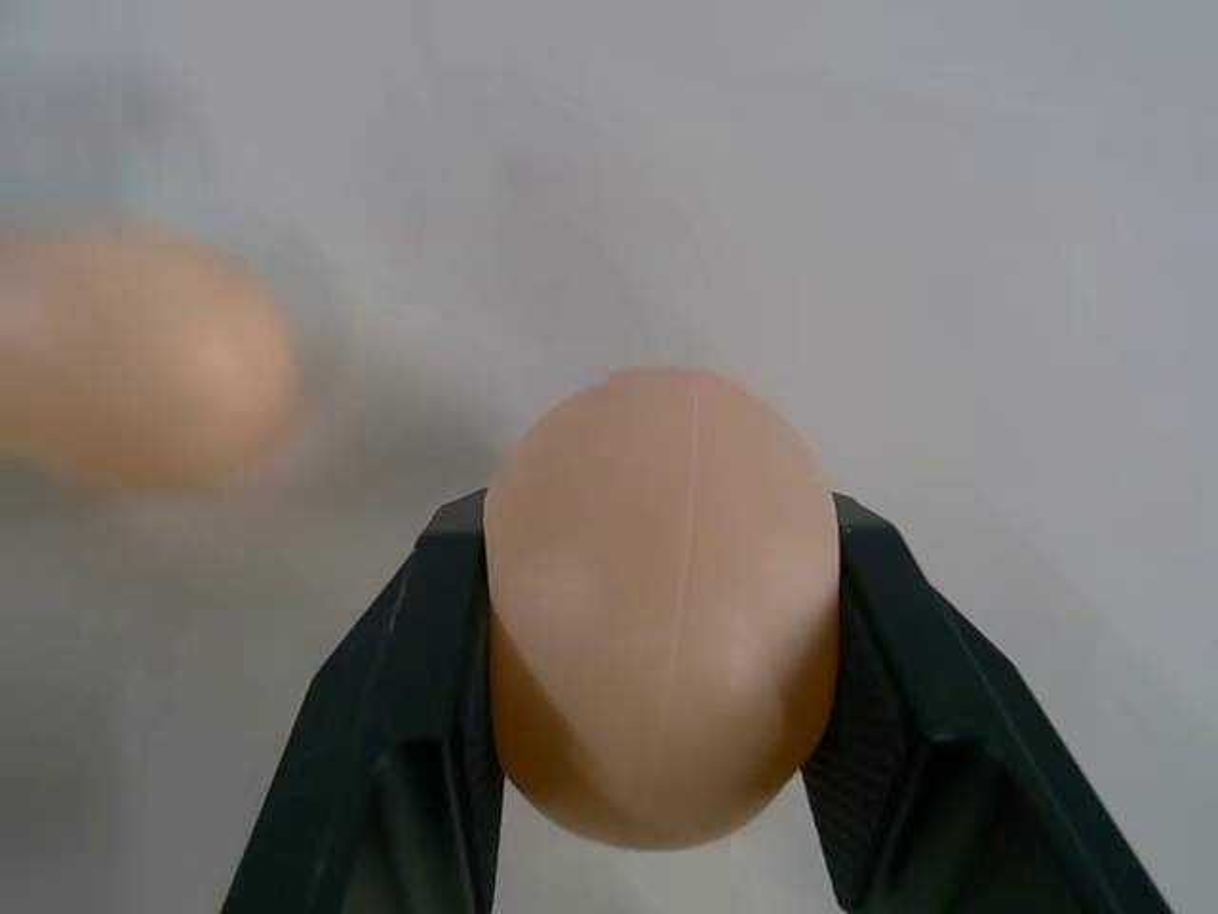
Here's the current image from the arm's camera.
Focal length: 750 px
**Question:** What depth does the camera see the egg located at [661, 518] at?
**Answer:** 0.067 m.

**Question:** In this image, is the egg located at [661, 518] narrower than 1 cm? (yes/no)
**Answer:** No.

